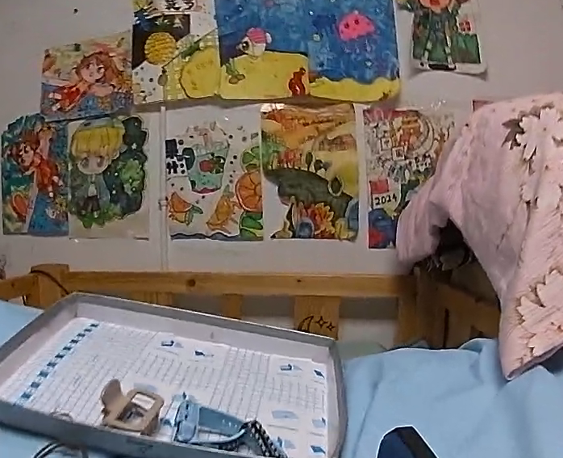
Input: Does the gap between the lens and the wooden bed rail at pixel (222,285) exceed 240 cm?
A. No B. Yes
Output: A
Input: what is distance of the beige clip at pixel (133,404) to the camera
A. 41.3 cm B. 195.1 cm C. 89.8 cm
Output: A
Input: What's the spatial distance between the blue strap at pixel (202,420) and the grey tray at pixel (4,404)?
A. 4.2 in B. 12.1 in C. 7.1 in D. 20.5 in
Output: C
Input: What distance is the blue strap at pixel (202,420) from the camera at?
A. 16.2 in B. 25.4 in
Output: A
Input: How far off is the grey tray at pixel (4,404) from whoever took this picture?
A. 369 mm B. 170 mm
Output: A
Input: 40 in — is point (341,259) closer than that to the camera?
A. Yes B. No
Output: B
